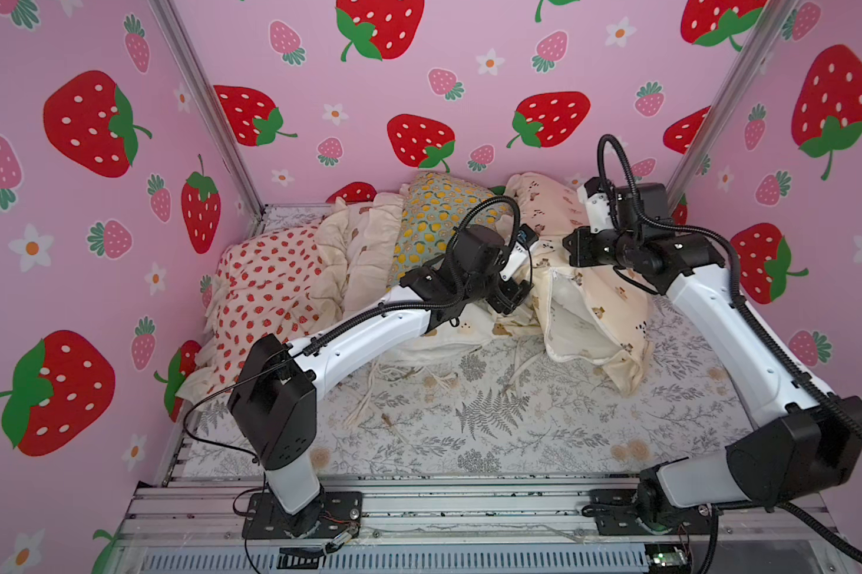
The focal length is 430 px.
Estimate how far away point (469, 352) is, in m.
0.947
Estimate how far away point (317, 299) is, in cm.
92.8
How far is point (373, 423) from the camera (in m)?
0.860
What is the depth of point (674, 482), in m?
0.627
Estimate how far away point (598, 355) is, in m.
0.833
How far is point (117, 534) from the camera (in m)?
0.740
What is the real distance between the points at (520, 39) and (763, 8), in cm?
48.0
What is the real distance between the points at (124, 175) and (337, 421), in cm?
59.8
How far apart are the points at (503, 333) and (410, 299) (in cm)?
43.8
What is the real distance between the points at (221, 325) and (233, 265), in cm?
14.9
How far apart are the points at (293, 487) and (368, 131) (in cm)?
81.3
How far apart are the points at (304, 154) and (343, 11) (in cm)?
39.8
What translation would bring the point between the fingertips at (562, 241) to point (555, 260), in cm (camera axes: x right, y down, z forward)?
-2.1, 3.6, -2.9
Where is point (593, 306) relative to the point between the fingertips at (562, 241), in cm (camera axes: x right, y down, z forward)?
5.1, 12.1, -1.5
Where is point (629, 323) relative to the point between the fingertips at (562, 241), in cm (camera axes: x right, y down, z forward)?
12.8, 15.7, 0.6
